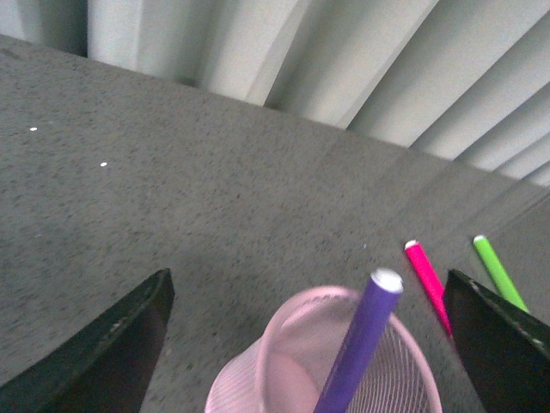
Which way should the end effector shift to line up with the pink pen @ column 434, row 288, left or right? The pink pen @ column 434, row 288? right.
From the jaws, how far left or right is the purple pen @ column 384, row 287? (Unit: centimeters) Should be 3 centimeters right.
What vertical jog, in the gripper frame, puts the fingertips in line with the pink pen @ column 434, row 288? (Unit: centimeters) Go 17 centimeters down.
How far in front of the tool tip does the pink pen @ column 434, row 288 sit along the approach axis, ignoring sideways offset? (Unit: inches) 7 inches along the approach axis.
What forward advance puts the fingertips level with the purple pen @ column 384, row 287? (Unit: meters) 0.01 meters along the approach axis.
